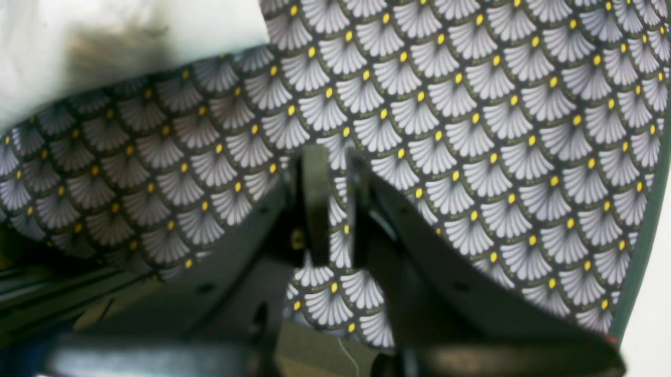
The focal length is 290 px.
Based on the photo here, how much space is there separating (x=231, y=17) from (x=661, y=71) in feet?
0.897

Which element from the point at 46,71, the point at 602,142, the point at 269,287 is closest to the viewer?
the point at 269,287

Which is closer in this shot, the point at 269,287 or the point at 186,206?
the point at 269,287

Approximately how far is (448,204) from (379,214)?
120mm

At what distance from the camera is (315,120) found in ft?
0.624

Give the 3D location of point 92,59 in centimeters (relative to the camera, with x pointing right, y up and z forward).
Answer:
(-13.4, 7.1, 15.5)

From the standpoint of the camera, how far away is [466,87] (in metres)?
0.188

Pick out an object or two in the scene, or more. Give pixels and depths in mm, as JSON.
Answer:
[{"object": "shirt", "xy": [105, 42], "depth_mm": 151}]

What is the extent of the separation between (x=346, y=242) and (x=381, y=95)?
10.0 centimetres

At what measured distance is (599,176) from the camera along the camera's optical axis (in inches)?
7.24

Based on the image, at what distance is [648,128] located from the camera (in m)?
0.183

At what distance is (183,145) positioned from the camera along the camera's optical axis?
19.2 centimetres

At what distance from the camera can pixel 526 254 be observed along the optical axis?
0.185m

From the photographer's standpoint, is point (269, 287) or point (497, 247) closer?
point (269, 287)

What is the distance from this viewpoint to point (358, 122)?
190mm

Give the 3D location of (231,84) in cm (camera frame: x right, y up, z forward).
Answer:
(-7.0, 7.0, 19.2)

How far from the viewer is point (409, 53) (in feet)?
0.619

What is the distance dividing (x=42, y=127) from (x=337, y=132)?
0.668ft
